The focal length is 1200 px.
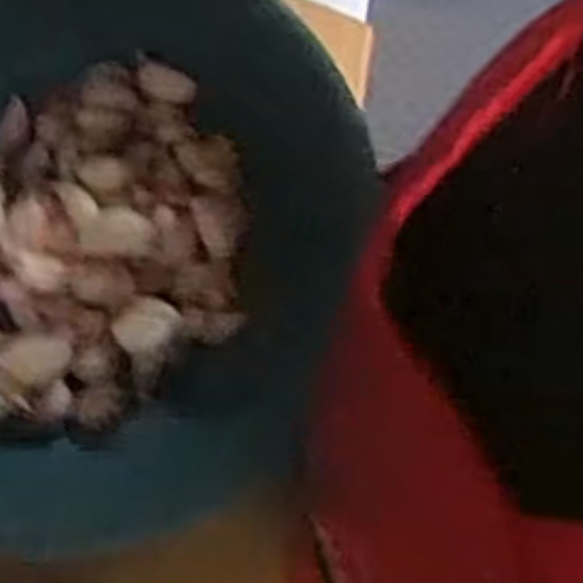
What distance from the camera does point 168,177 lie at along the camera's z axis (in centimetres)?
58.5

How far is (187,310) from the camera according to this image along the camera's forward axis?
588 mm

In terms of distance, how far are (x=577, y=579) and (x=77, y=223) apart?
353 mm

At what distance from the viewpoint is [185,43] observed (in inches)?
23.51

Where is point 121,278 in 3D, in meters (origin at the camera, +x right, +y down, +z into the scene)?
(-0.083, -0.006, 0.582)

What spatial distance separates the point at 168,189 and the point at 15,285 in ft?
0.29

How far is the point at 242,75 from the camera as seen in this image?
604 millimetres

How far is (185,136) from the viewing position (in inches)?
23.50

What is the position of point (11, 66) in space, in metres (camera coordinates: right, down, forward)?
(-0.139, -0.112, 0.587)

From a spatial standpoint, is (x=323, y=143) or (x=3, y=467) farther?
(x=323, y=143)

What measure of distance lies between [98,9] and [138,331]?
0.524 ft

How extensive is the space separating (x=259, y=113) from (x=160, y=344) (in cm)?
13.1

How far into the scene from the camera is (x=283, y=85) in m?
0.61

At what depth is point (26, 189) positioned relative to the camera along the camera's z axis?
0.60 metres

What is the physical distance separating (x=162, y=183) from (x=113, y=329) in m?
0.07

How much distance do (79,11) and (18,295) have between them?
143mm

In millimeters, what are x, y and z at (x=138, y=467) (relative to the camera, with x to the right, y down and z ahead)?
(-74, 85, 578)

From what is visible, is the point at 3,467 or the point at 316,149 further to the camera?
the point at 316,149

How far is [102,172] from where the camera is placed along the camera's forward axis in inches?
22.66

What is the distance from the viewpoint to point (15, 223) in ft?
1.86
